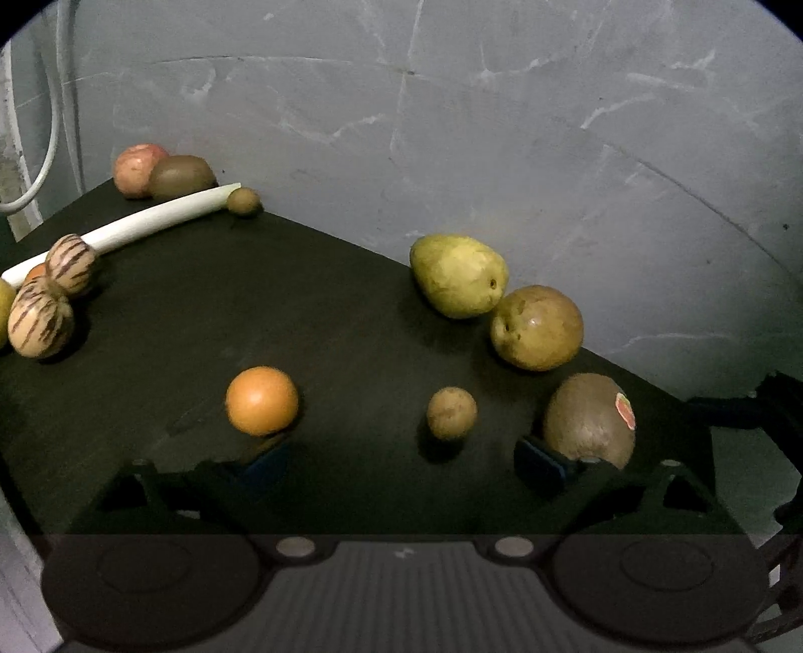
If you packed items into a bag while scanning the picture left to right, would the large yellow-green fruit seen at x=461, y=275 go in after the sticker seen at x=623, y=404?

no

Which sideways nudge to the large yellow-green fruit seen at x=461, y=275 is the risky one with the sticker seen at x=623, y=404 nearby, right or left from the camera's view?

right

